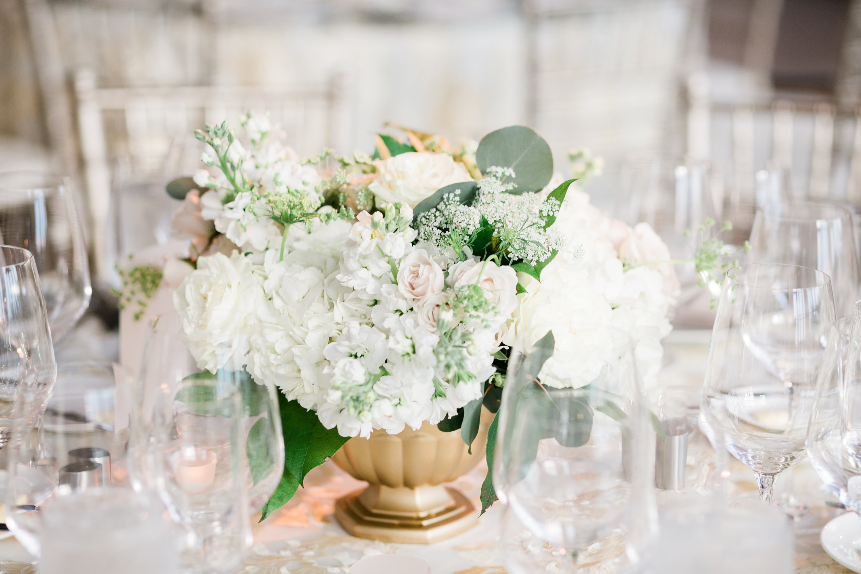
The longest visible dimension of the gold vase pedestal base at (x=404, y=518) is 10.2 cm.
